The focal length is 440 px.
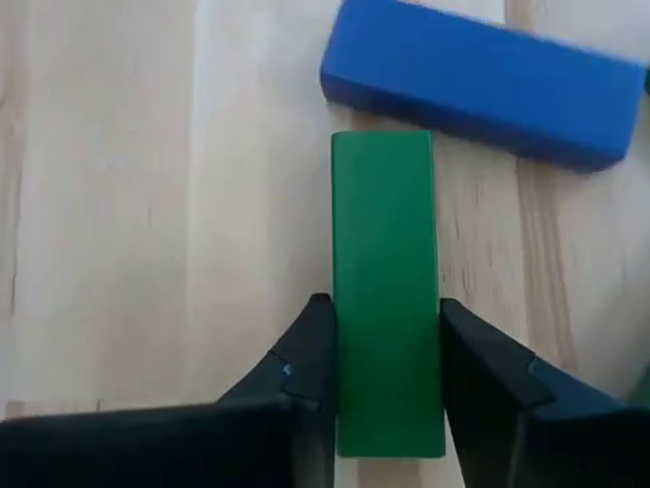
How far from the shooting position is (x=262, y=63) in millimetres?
102

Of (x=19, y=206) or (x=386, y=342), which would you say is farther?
(x=19, y=206)

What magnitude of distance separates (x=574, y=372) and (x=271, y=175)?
0.08 meters

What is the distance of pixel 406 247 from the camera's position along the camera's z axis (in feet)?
0.29

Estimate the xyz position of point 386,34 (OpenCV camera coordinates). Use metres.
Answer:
(0.014, -0.047, 0.099)

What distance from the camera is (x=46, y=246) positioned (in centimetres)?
10.5

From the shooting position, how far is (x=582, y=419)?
4.7 centimetres

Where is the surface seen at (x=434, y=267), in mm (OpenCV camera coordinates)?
(22, 5, 87)

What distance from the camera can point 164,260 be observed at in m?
0.10

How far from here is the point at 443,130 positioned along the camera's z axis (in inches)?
4.08

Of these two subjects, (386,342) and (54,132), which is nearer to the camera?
(386,342)

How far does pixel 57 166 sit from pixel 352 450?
0.09 m

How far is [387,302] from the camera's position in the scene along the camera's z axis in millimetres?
87

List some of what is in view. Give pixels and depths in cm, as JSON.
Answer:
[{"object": "green block", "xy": [386, 244], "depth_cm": 8.8}, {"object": "purple block", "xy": [482, 82], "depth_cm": 9.6}]

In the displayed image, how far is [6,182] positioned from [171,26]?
0.05 metres

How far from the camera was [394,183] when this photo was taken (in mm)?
89

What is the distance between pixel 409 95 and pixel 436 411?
0.07 meters
